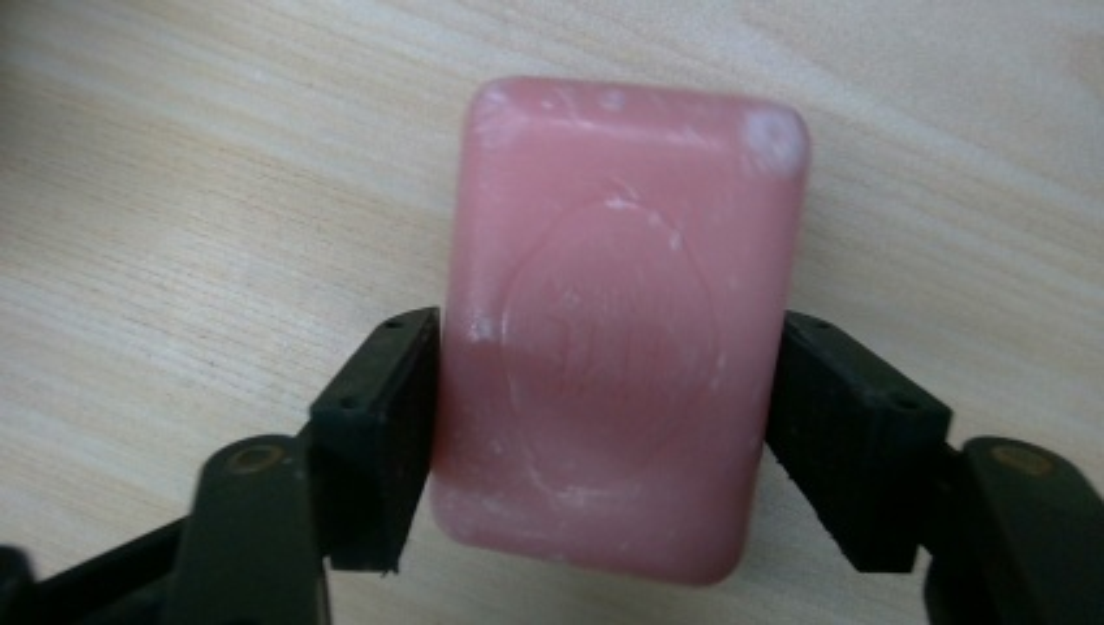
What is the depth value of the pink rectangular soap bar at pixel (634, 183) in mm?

78 mm.

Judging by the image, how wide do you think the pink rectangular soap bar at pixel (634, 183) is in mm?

48 mm.

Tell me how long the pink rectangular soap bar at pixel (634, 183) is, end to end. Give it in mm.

69 mm.

